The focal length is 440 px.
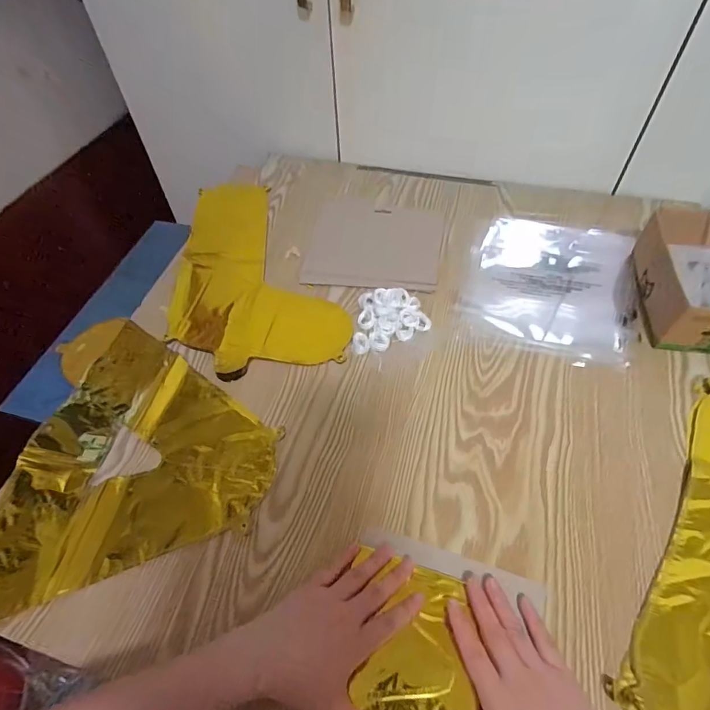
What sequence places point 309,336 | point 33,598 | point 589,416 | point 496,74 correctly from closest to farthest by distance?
1. point 33,598
2. point 589,416
3. point 309,336
4. point 496,74

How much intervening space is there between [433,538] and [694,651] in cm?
21.6

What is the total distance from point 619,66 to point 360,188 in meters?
0.399

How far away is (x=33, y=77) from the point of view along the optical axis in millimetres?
1054

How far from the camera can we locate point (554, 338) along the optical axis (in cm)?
56.5

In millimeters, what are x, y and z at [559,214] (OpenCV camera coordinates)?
(350, -239, 789)

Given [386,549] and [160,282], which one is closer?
[386,549]

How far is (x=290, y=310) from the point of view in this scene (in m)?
0.610

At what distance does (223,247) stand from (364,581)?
532 mm

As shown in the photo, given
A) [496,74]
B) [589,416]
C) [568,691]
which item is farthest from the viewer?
[496,74]

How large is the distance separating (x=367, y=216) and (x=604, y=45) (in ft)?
1.276

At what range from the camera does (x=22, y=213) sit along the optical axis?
2.875 ft

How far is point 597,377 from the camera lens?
0.527 m

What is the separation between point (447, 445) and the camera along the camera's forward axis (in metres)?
0.474

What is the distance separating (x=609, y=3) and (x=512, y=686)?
791 millimetres

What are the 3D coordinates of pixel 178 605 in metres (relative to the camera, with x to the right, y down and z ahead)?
(-0.161, 0.229, 0.379)

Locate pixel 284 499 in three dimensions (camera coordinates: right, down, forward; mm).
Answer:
(-74, 149, 440)

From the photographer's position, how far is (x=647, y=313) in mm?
575

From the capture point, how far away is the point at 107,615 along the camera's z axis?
376 mm

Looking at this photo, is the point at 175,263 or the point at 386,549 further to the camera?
the point at 175,263

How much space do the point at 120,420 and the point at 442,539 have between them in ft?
1.254

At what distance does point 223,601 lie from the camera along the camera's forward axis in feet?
1.253

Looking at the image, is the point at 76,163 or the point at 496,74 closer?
the point at 496,74
